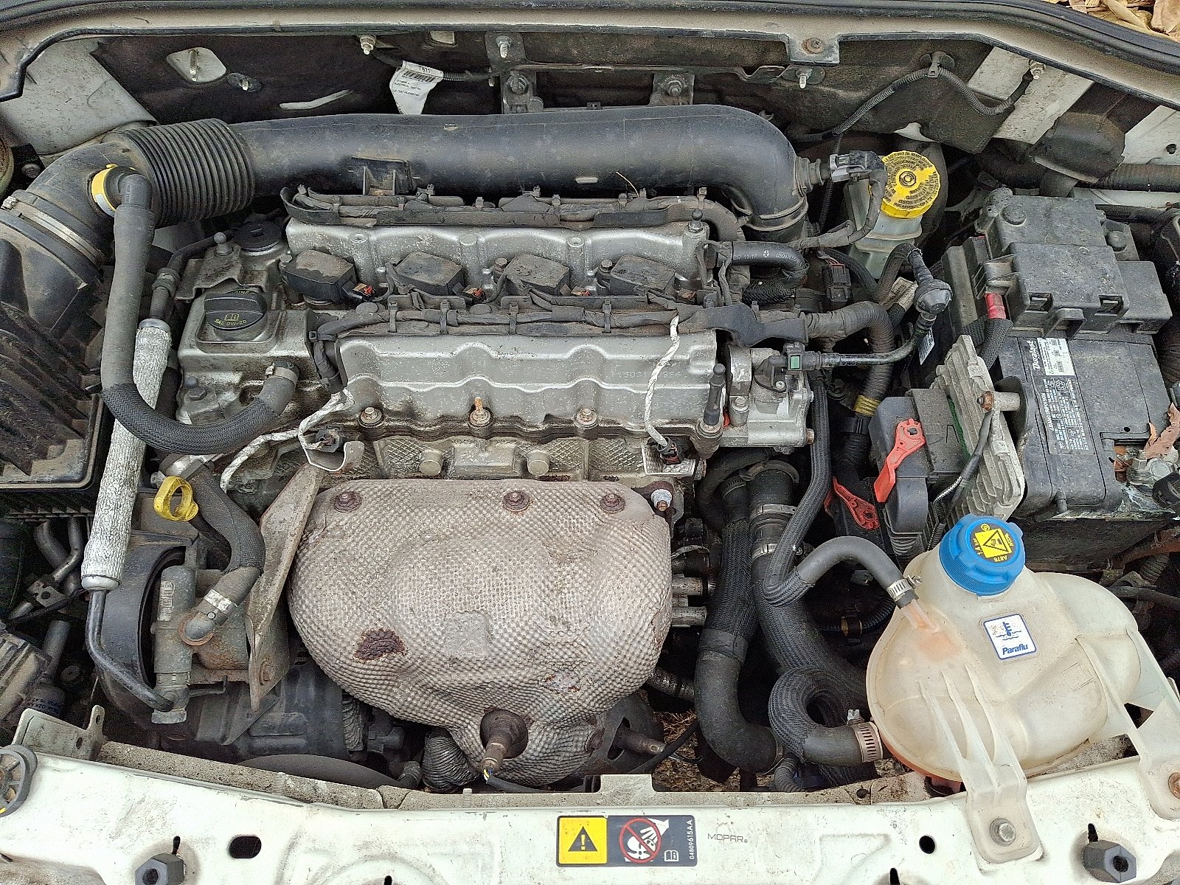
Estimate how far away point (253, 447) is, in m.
0.743
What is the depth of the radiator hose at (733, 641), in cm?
81.6
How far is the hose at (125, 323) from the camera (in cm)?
77.6
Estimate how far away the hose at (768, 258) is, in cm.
83.0
